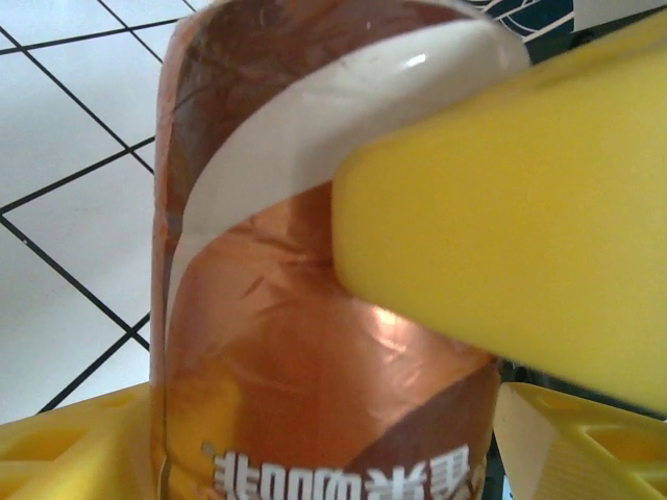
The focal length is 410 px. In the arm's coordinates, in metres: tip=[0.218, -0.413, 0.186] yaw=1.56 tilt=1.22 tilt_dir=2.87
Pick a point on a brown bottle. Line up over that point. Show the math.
Brown bottle: at (297, 391)
Going straight down, the gripper lands at: (130, 496)
Error right in the image ≈ -0.025 m, after correcting for the viewing angle (in raw pixels, the point is right of the landing spot)
Error up in the image ≈ -0.010 m, after correcting for the viewing angle (in raw pixels, the point is above the landing spot)
Image right, in the arm's axes = (cos(yaw), sin(yaw)) = (cos(1.56), sin(1.56)) = (0.011, 1.000)
Image up, in the arm's axes = (-sin(yaw), cos(yaw)) = (-1.000, 0.011)
Move = error right × image right + error up × image up = -0.025 × (0.011, 1.000) + (-0.010) × (-1.000, 0.011) = (0.010, -0.025) m
New position = tip + move = (0.218, -0.413) + (0.010, -0.025) = (0.228, -0.438) m
Length of the move = √(0.010² + (-0.025)²) = 0.027 m
Lined up to begin with (within 0.02 m)? 0.027 ≥ 0.02, so no
